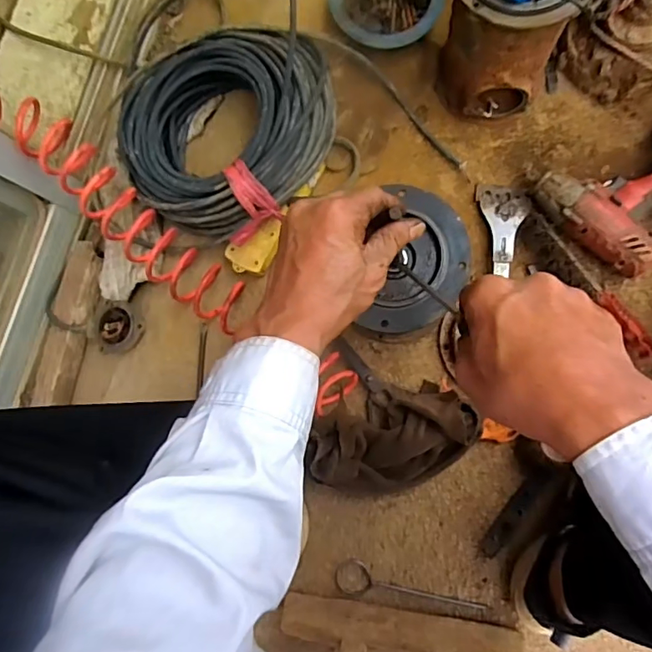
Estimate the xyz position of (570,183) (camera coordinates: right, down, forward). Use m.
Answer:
(0.293, -0.171, 0.622)

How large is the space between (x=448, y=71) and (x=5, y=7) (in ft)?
2.373

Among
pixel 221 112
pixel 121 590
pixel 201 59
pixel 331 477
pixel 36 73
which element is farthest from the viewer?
pixel 36 73

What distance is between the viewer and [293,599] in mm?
647

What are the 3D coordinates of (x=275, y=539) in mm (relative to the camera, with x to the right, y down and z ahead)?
(-30, 128, 311)

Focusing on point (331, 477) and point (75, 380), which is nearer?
point (331, 477)

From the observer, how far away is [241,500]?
28.8 centimetres

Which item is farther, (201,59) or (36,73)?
(36,73)

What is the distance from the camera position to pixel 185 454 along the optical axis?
29.3 cm

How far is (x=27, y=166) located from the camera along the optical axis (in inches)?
26.35

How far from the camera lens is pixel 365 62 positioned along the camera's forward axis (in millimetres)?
691

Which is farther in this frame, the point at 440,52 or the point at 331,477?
the point at 440,52

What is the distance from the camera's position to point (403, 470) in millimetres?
633

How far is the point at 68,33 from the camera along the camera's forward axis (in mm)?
831

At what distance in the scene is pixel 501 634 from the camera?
0.613 meters

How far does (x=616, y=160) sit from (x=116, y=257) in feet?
2.272

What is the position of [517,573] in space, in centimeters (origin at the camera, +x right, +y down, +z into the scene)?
(22.8, 29.5, 61.8)

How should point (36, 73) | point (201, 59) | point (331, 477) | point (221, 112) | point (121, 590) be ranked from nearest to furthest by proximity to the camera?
point (121, 590), point (331, 477), point (201, 59), point (221, 112), point (36, 73)

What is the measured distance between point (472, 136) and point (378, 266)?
0.435 meters

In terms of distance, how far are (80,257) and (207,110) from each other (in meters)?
0.277

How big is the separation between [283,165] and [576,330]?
0.454m

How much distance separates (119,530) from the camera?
0.815 feet

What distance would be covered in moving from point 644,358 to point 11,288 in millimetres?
829
